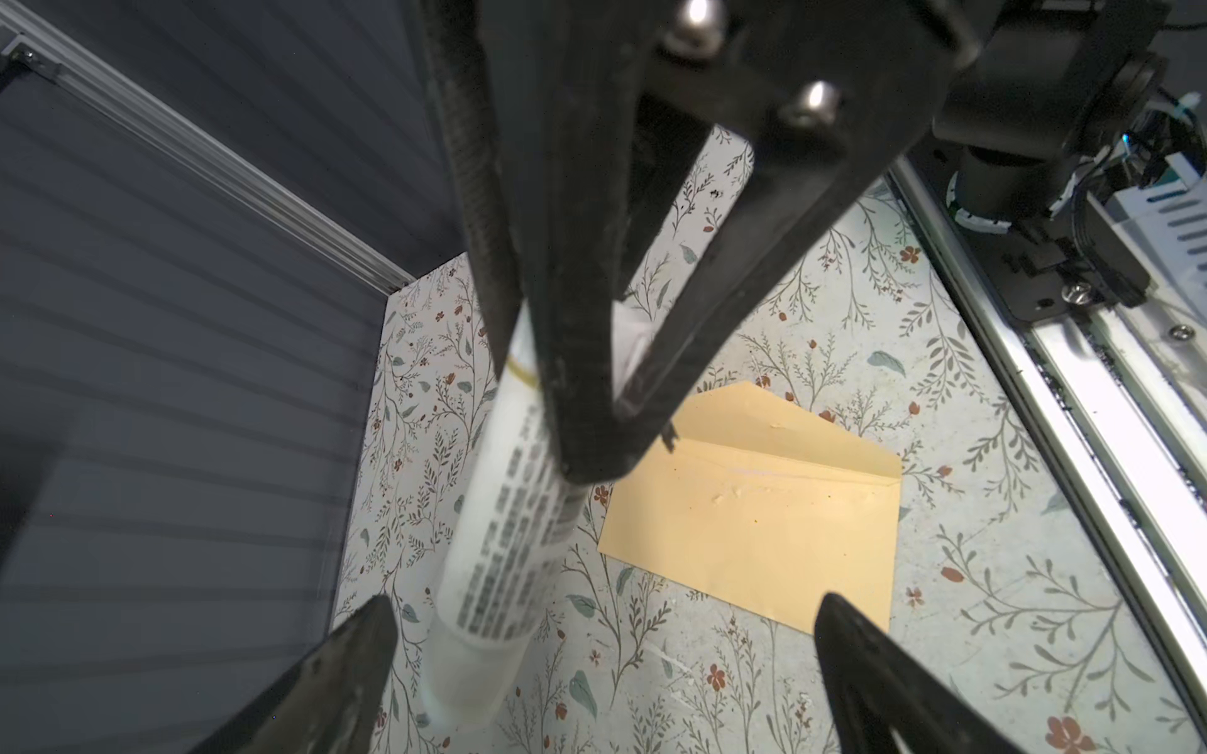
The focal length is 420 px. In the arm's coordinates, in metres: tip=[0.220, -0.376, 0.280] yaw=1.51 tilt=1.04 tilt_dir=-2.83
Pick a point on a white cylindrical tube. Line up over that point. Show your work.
White cylindrical tube: pixel (503, 542)
Going straight down, the gripper lands at: (797, 610)
Gap right in the picture ≈ -0.007 m
Gap up in the picture ≈ 0.014 m
Picture right, in the arm's axes = (cos(yaw), sin(yaw)) = (cos(1.51), sin(1.51)) = (0.061, 0.998)
Picture up, in the arm's axes = (-sin(yaw), cos(yaw)) = (-0.998, 0.061)
Move = gap right × picture right + gap up × picture up = -0.007 × (0.061, 0.998) + 0.014 × (-0.998, 0.061) = (-0.014, -0.006) m
Target = tip + move = (0.220, -0.376) + (-0.014, -0.006) = (0.206, -0.382) m
Distance to move = √((-0.014)² + (-0.006)²) = 0.015 m
Lined up already (within 0.02 m)? 0.015 < 0.02, so yes
